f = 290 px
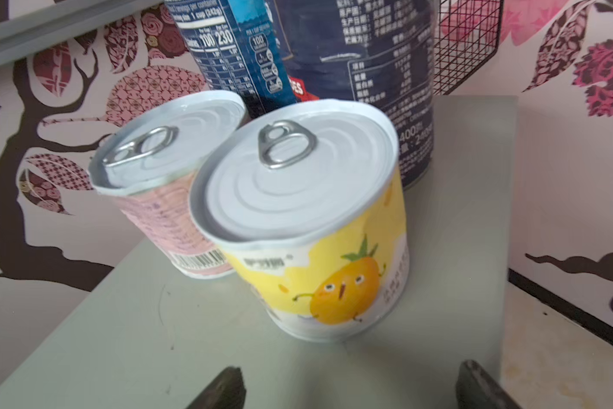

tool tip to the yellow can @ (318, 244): 1.8 inches.
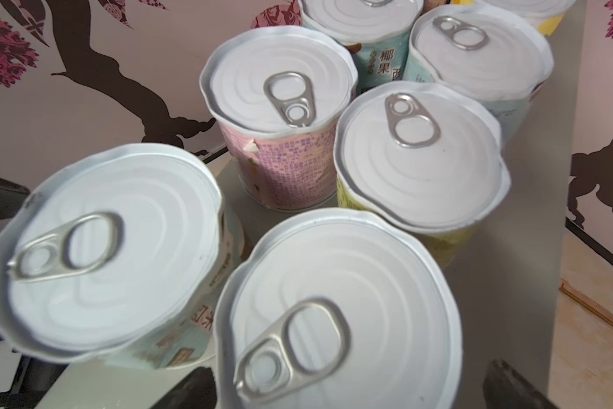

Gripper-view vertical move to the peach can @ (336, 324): Up.
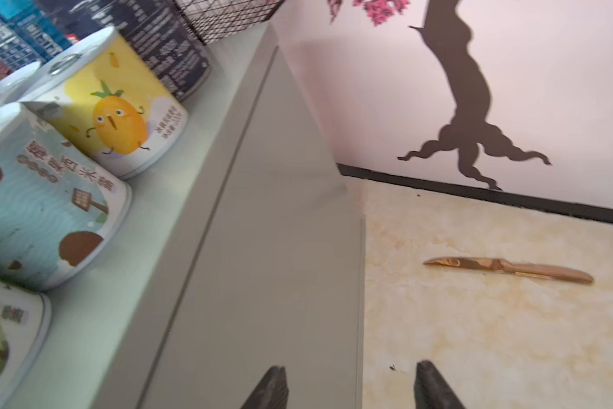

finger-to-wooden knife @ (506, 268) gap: 15.8 inches.
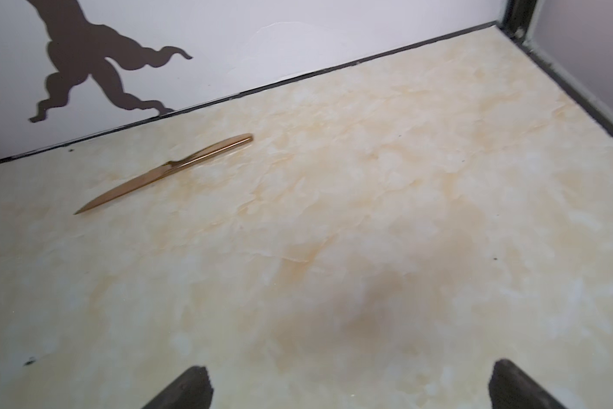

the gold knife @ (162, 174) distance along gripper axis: 10.8 inches.
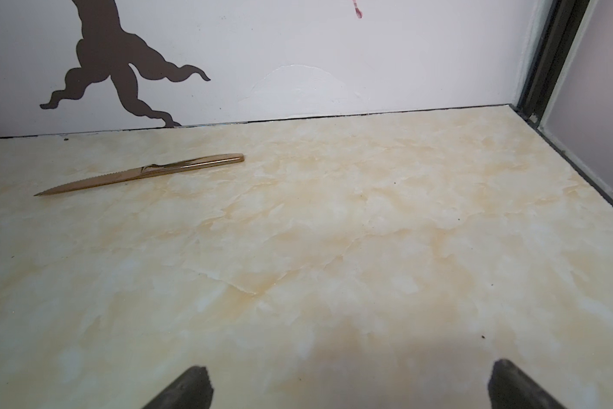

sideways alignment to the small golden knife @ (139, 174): Left by 9.2 inches.
